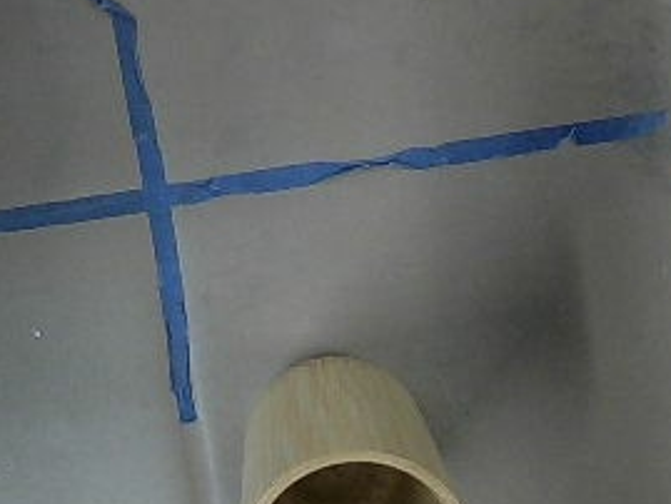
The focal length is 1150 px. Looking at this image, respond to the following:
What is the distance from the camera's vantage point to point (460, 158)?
496 mm

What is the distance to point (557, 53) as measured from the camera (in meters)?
0.490

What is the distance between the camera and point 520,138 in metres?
0.496

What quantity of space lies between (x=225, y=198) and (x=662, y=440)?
22.4 centimetres

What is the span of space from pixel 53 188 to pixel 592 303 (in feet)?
0.784

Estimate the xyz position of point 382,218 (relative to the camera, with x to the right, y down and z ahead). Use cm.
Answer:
(2.0, -1.4, 49.8)

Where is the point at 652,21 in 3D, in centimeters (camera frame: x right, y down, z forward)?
(13.2, -9.7, 49.0)

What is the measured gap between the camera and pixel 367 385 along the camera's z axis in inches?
18.32

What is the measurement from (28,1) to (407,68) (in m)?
0.160

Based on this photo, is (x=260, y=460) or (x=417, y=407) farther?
(x=417, y=407)

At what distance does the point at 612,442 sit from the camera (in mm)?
523

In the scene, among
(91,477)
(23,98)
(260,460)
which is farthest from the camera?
(91,477)

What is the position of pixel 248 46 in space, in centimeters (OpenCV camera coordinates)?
(-3.7, -8.6, 48.1)

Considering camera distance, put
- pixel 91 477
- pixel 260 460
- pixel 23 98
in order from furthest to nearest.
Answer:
pixel 91 477
pixel 23 98
pixel 260 460

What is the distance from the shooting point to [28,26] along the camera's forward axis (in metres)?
0.474

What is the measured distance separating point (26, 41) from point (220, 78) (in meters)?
0.082

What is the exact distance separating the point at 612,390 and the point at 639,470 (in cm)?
4.0

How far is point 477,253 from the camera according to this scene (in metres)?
0.503

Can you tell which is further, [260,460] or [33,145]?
[33,145]

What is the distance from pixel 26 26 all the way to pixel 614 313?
281mm

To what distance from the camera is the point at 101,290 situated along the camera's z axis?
496mm

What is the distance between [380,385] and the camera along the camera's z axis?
1.549ft
